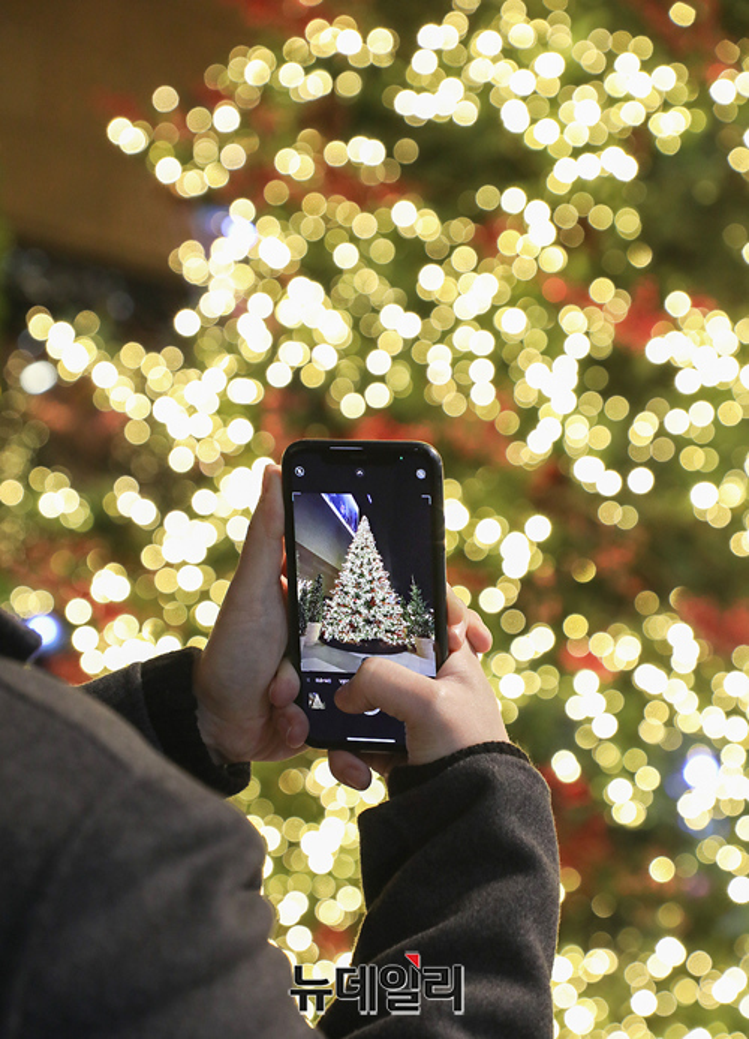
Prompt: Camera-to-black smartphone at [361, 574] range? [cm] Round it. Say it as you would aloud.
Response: sixty-two centimetres

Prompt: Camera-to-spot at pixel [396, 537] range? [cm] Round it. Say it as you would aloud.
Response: sixty-one centimetres

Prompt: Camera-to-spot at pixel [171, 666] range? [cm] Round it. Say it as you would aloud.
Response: sixty-one centimetres

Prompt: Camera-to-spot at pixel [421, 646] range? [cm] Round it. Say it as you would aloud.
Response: sixty-one centimetres

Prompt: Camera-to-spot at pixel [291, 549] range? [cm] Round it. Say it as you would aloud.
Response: sixty-three centimetres

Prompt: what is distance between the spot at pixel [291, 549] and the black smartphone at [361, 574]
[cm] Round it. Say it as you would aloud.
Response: four centimetres

